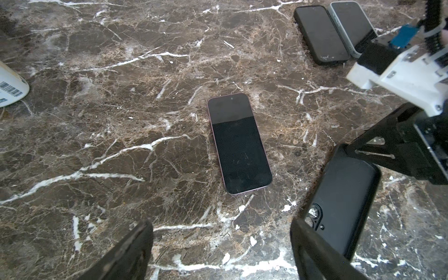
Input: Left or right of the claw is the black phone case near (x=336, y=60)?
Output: Right.
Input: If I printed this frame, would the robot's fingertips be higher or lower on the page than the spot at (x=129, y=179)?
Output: Lower.
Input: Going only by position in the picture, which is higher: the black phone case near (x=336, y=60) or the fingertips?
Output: The black phone case near (x=336, y=60).
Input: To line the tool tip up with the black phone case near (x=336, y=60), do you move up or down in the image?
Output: Up.
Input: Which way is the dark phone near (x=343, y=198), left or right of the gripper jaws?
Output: Right.
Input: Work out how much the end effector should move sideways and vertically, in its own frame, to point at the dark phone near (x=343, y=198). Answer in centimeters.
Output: Right by 17.8 cm, down by 8.6 cm.
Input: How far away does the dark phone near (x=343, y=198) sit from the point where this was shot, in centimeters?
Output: 22.8 cm.
